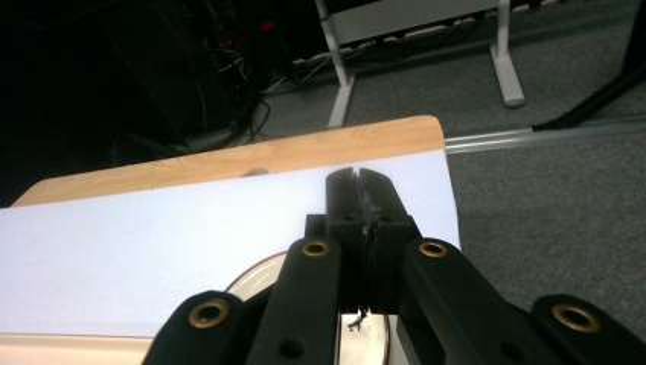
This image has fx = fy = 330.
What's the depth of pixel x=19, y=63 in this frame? 119.6 centimeters
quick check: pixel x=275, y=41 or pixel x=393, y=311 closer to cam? Pixel x=393, y=311
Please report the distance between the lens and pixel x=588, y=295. 77.1 centimeters
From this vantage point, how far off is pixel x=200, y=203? 42.0 centimeters
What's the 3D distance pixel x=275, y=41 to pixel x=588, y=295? 159.8 centimeters
